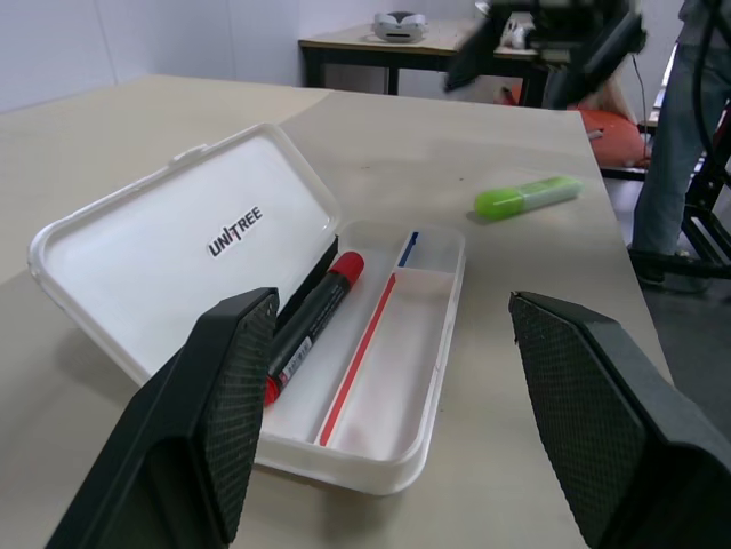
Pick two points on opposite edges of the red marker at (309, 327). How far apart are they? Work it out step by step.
Physical size ≈ 1.6 cm
Edges: (293, 316), (319, 334)
Size in the image = √((319 − 293)² + (334 − 316)²) = 32 px
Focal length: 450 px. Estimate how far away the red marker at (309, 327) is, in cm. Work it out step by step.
Depth = focal length × physical size / size in the image = 450 × 1.6 / 32 = 22.5 cm
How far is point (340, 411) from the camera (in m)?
0.195
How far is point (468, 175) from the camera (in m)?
0.445
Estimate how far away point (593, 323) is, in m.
0.076
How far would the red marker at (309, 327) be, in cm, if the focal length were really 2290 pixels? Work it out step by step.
Depth = focal length × physical size / size in the image = 2290 × 1.6 / 32 = 114.5 cm
